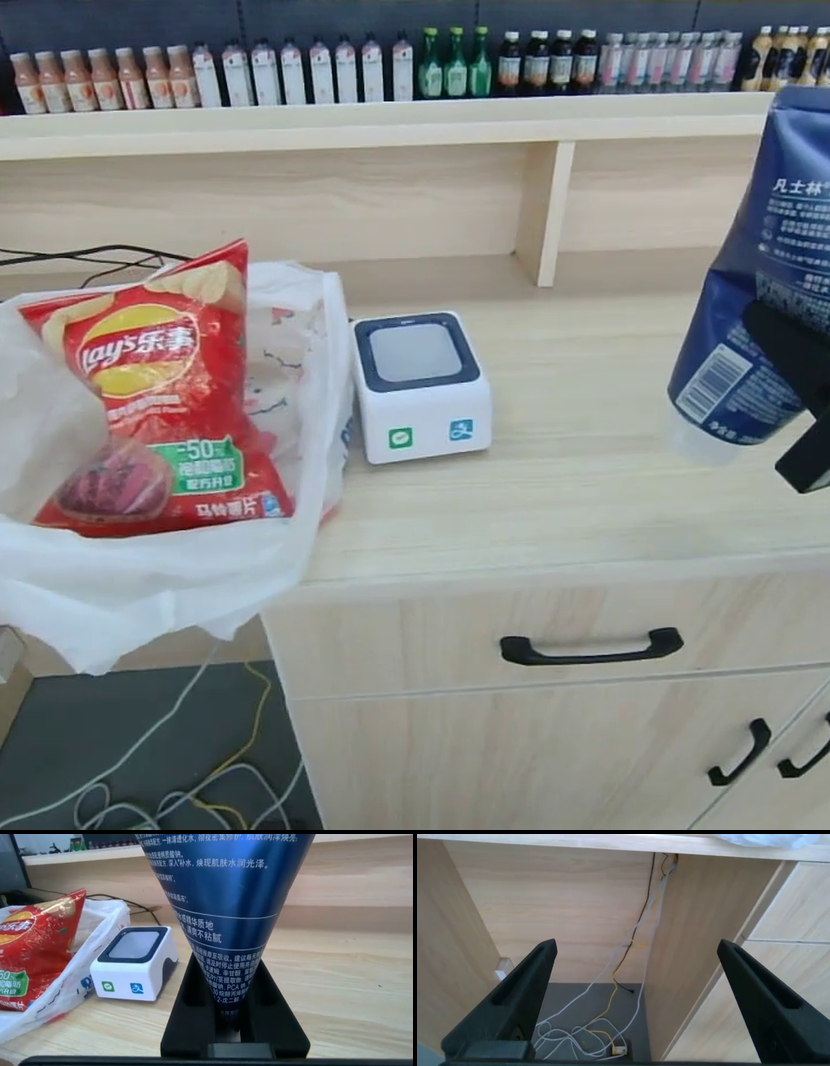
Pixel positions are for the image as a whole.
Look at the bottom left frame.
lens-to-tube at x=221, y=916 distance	6.0 centimeters
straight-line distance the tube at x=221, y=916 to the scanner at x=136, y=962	25.6 centimeters
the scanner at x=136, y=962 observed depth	29.5 centimeters
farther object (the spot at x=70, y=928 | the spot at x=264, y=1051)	the spot at x=70, y=928
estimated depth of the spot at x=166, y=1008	29.8 centimeters
